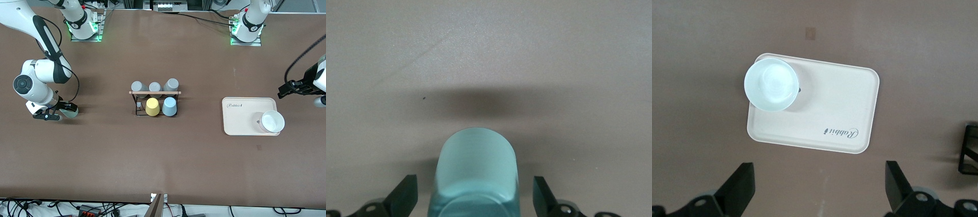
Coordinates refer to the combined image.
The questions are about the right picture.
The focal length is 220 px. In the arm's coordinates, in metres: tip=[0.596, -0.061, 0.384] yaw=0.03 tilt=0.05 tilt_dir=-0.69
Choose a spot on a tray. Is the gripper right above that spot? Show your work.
Tray: pixel (833, 114)
Spot straight below the gripper: (825, 88)
Gap right in the image: about 0.019 m
Gap up in the image: about -0.066 m
Image right, in the arm's axes = (cos(yaw), sin(yaw)) = (cos(0.03), sin(0.03)) = (1.000, 0.030)
Image up, in the arm's axes = (-sin(yaw), cos(yaw)) = (-0.030, 1.000)
Move = gap right * image right + gap up * image up = 0.019 * (1.000, 0.030) + (-0.066) * (-0.030, 1.000) = (0.021, -0.065) m
New position = tip + move = (0.596, -0.061) + (0.021, -0.065) = (0.617, -0.126) m
Length of the move = sqrt(0.021^2 + (-0.065)^2) = 0.068 m
Lined up (within 0.02 m)? 0.068 >= 0.02, so no
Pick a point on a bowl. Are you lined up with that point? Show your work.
Bowl: pixel (771, 84)
Spot straight below the gripper: (825, 88)
Gap right in the image: about -0.127 m
Gap up in the image: about 0.015 m
Image right, in the arm's axes = (cos(yaw), sin(yaw)) = (cos(0.03), sin(0.03)) = (1.000, 0.030)
Image up, in the arm's axes = (-sin(yaw), cos(yaw)) = (-0.030, 1.000)
Move = gap right * image right + gap up * image up = -0.127 * (1.000, 0.030) + 0.015 * (-0.030, 1.000) = (-0.127, 0.011) m
New position = tip + move = (0.596, -0.061) + (-0.127, 0.011) = (0.469, -0.050) m
Length of the move = sqrt((-0.127)^2 + 0.011^2) = 0.127 m
Lined up (within 0.02 m)? 0.127 >= 0.02, so no
